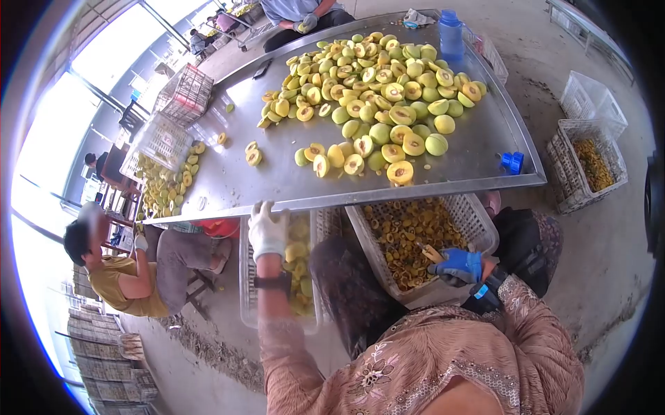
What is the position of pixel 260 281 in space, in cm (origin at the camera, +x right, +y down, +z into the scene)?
(-14.4, 14.5, 36.2)

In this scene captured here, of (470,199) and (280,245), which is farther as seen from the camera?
(470,199)

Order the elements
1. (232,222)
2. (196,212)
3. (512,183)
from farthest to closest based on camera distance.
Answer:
(232,222) > (196,212) > (512,183)

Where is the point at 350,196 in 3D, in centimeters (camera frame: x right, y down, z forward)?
(2.9, -1.8, 49.0)

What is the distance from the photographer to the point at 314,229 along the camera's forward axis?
0.712 meters

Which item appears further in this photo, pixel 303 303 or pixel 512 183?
pixel 303 303

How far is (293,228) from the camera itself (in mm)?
892

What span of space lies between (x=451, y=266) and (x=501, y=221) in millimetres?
296

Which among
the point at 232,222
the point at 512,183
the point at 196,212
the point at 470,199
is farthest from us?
the point at 232,222

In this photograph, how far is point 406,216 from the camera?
0.841 meters

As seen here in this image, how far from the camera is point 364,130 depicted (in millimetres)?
570

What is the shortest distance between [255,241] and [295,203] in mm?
167

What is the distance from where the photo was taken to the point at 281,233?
412mm

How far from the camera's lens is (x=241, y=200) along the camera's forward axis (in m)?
0.692

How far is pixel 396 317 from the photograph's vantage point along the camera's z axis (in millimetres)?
411

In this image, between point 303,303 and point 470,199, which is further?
point 303,303

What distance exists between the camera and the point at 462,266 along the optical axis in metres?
0.363

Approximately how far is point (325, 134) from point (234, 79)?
102.1cm

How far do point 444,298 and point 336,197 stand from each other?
1.937 ft

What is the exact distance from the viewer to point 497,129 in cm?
44.7

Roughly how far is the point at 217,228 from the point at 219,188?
31.5 cm

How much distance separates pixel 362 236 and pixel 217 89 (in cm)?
144.6

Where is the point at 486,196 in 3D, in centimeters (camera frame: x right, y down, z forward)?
(56.8, -3.1, 67.1)
